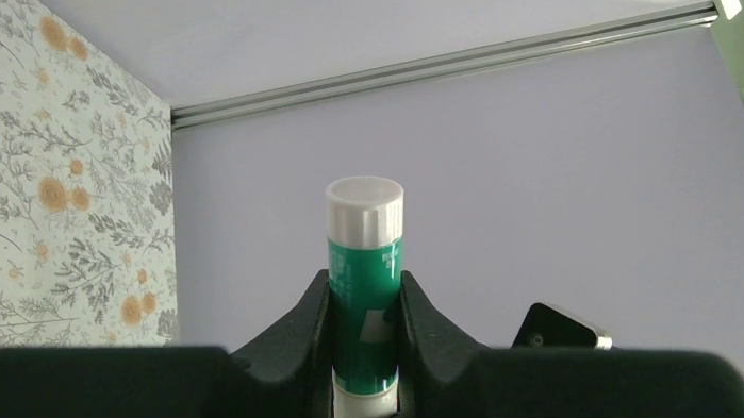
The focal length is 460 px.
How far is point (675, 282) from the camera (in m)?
0.692
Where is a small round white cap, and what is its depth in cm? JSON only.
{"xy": [365, 198], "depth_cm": 11.0}
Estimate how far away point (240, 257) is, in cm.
79.6
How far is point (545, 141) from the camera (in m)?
0.766
